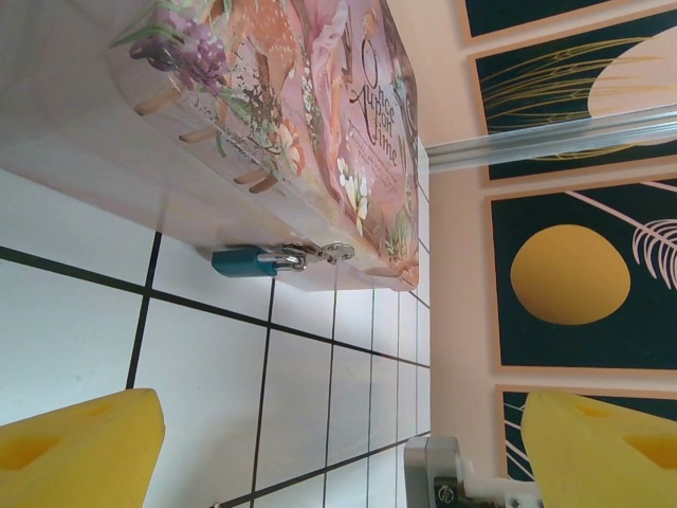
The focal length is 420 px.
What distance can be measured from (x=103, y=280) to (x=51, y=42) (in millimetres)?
91

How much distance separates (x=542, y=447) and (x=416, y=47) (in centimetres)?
62.4

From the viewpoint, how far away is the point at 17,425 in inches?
2.87

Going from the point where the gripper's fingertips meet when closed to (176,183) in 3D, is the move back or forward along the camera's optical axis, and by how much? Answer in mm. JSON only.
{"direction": "forward", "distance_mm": 41}

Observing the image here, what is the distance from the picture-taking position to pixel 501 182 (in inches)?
31.66

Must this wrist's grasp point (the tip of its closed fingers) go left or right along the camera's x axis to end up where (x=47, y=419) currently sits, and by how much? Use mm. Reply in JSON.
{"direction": "left", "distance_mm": 54}

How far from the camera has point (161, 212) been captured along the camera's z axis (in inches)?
6.45

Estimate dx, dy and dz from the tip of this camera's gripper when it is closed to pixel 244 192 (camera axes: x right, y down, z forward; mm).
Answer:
(-31, -55, 41)

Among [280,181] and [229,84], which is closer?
[229,84]

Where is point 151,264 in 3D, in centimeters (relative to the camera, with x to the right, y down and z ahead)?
(-8.3, 0.3, 18.7)

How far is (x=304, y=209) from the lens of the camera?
0.15 m

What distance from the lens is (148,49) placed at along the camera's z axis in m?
0.09

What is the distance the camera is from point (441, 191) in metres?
0.85

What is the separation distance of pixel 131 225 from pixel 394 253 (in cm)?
13.7

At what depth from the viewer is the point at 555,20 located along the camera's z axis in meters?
0.55

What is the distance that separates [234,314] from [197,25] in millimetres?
168

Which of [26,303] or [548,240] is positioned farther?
[548,240]

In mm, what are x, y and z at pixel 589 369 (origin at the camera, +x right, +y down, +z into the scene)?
(401, 180, 657)

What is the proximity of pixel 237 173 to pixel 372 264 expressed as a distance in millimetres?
112

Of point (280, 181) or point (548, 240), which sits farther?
point (548, 240)

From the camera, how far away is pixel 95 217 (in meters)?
0.16

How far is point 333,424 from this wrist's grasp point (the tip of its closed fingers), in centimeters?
27.5

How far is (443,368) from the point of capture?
29.33 inches

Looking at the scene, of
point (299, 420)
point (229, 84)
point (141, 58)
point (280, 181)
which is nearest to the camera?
point (141, 58)

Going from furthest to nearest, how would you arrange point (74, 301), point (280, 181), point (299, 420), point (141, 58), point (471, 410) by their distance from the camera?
point (471, 410) > point (299, 420) > point (74, 301) > point (280, 181) > point (141, 58)

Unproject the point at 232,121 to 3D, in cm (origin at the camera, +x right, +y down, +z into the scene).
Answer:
(-2.7, -3.5, 10.8)

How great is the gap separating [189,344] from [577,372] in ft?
2.17
